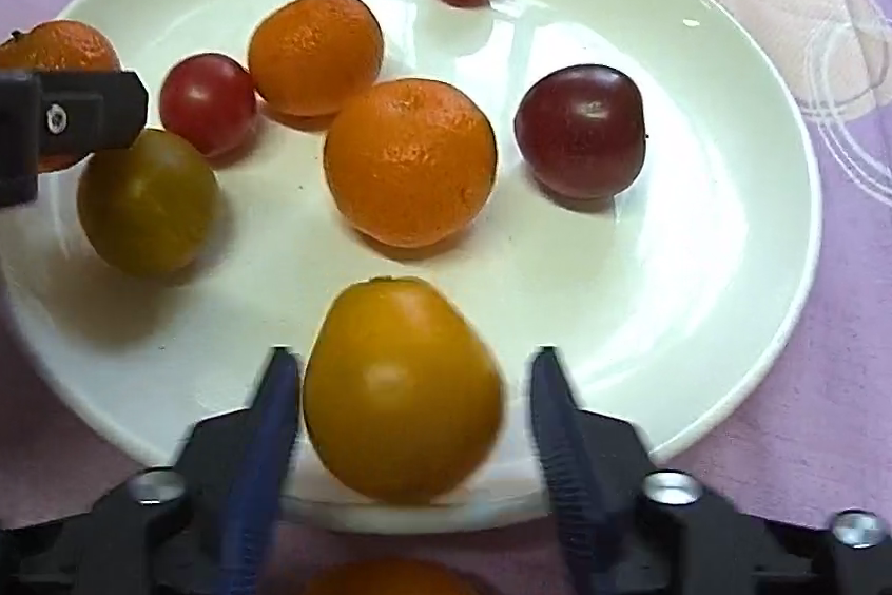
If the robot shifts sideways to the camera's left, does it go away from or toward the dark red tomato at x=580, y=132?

Away from

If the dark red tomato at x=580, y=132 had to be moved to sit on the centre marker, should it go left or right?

Left

